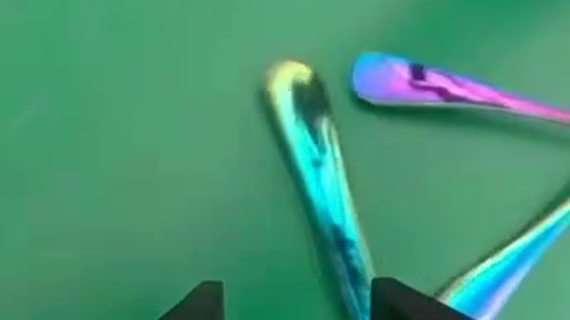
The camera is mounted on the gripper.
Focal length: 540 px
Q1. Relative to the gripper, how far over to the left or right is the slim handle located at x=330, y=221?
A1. 1.6cm right

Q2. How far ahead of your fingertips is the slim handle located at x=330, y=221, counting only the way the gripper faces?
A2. about 4.9cm

